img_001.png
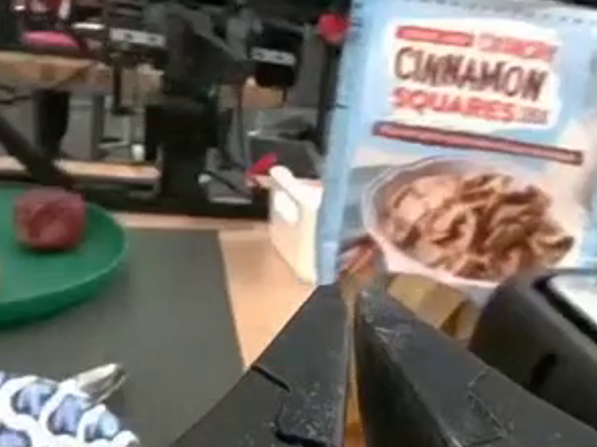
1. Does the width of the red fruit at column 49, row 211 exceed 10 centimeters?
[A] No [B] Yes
[A] No
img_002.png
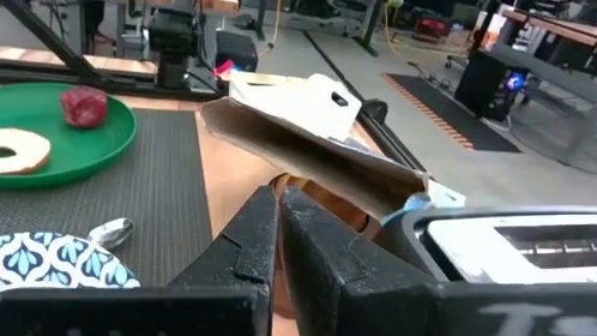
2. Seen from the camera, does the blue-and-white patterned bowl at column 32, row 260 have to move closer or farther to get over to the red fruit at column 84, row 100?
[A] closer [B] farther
[B] farther
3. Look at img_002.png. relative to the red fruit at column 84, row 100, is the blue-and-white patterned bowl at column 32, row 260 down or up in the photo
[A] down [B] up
[A] down
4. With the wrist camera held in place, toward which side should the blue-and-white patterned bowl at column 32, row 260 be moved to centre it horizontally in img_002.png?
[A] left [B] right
[B] right
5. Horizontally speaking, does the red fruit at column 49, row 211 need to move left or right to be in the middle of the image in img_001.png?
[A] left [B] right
[B] right
